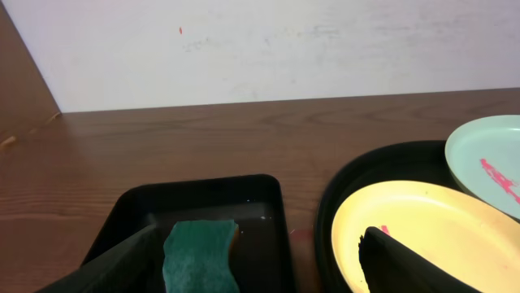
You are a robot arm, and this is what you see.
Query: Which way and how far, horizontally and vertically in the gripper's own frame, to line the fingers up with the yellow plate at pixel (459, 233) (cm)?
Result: 20.6 cm to the right; 12.7 cm down
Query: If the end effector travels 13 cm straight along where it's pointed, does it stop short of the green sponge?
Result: no
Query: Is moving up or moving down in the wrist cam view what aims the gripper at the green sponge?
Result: down
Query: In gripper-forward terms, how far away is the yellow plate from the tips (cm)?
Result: approx. 13.4 cm
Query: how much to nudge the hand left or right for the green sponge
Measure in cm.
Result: 5.9 cm to the left
